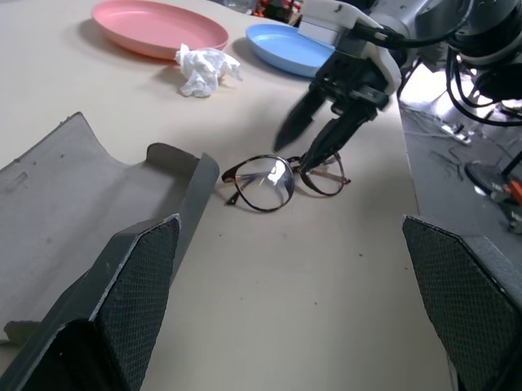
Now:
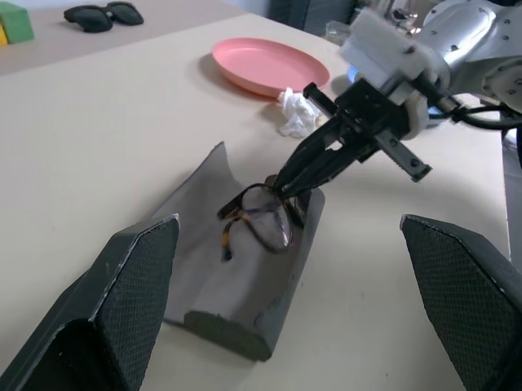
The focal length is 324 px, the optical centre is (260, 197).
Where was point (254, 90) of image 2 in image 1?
[146, 52]
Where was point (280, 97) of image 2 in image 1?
[177, 56]
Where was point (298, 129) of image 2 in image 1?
[200, 87]
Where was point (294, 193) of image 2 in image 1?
moved
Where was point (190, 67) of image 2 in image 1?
[69, 31]
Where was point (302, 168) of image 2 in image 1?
moved
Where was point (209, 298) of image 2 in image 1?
hidden
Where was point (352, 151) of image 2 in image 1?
moved
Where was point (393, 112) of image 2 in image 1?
moved
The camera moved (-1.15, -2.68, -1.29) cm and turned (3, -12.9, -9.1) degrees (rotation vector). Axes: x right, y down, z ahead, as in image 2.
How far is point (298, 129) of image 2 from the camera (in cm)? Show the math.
In image 1: (200, 87)
Lens distortion: small
Corrected for the turn = (200, 87) rotated by (-3, 12.9, 9.1) degrees = (290, 104)
Parallax in y = 104 - 129 = -25 px
Pixels from centre = 104 - 197 = -93 px
Depth = (focal length * move down - pixels from centre * move ahead) / parallax = (324 * (-2.68) - (-93) * (-1.29)) / (-25) = (-868.32 - 119.97) / (-25) = -988.29 / (-25) = 39.5 cm
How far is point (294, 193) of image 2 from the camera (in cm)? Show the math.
In image 1: it moved, so can't triangulate
Depth ≈ 24.9 cm
